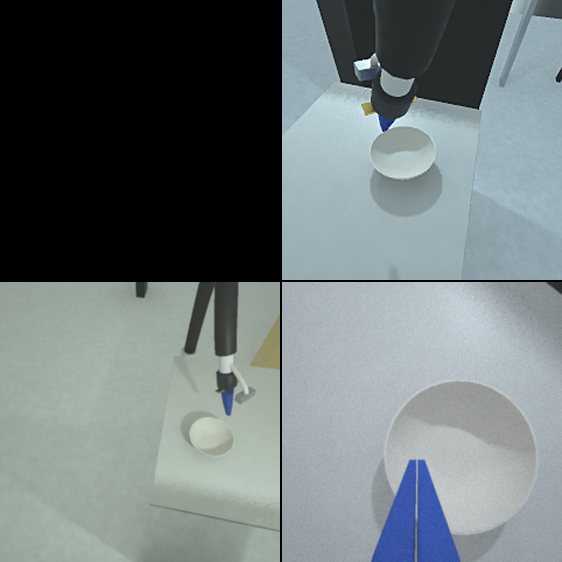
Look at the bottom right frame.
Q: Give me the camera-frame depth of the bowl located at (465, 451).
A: 27.8 centimetres
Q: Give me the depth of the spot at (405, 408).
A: 23.9 centimetres
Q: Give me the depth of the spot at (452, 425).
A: 28.2 centimetres
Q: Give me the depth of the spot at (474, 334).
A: 30.3 centimetres
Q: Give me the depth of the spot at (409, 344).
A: 30.2 centimetres
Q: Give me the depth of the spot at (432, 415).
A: 27.5 centimetres
